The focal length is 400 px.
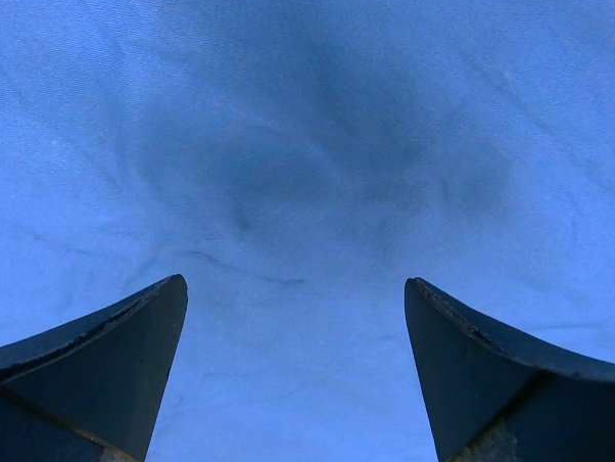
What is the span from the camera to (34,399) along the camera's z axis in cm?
6.8

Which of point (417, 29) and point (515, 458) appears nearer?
point (515, 458)

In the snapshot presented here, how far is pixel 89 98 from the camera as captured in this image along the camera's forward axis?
15.7 cm

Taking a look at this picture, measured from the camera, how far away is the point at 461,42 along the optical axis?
14.3 cm

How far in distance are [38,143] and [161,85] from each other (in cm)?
6.2

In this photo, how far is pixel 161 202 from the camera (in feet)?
0.594

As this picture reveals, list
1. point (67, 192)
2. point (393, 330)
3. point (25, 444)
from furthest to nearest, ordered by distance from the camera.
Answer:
point (393, 330)
point (67, 192)
point (25, 444)

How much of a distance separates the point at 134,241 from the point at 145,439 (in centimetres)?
10.3

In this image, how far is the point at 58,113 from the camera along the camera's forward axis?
0.161 m

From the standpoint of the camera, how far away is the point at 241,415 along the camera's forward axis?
0.860ft

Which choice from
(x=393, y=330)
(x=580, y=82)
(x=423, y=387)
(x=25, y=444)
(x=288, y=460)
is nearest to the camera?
(x=25, y=444)

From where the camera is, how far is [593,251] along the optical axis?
7.39 inches

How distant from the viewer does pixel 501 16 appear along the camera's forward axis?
5.46 inches

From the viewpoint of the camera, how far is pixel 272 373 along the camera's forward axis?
240mm

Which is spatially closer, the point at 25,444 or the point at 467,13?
the point at 25,444

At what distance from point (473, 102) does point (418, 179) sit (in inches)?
1.43

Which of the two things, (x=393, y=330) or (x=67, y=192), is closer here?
(x=67, y=192)

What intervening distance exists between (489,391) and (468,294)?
0.133m

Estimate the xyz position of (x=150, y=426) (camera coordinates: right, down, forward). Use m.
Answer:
(-0.047, 0.058, 0.118)

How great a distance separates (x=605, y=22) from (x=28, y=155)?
0.749 ft

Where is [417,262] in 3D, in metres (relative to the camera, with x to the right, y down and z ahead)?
(0.053, 0.015, 0.194)

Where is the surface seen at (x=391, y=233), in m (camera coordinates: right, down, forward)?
(0.039, 0.001, 0.186)

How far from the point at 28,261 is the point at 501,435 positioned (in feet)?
0.718
